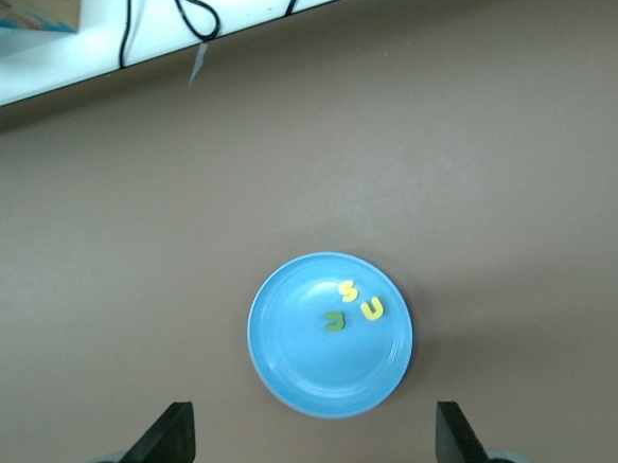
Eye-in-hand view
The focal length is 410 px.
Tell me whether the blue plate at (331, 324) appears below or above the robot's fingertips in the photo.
above
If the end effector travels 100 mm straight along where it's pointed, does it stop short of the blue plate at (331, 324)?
yep
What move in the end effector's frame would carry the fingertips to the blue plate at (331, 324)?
4 mm to the left / 51 mm down / 334 mm forward
